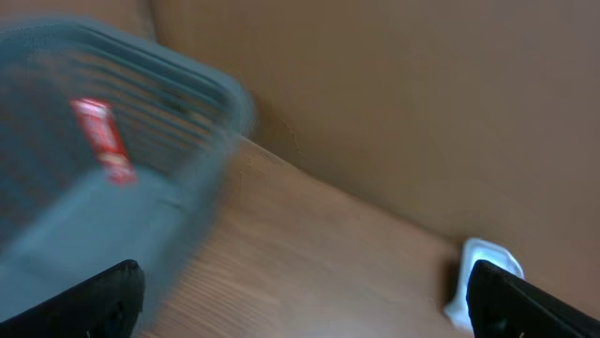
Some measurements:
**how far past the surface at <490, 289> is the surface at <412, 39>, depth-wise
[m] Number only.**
0.320

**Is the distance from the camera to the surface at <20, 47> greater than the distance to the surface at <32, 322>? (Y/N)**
Y.

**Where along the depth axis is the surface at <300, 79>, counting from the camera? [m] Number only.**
0.522

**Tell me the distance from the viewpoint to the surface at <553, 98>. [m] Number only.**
0.374

